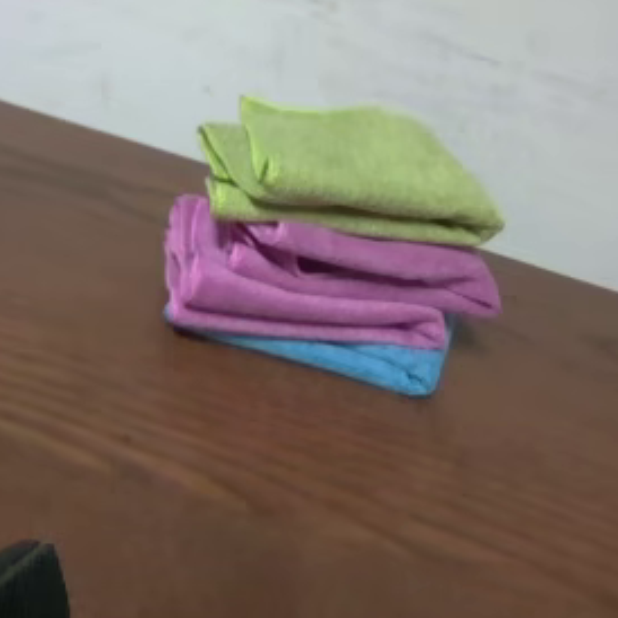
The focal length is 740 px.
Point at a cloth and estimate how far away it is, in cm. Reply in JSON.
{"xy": [348, 168], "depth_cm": 38.9}
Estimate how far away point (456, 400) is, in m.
0.425
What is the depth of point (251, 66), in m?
0.594
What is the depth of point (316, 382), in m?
0.400
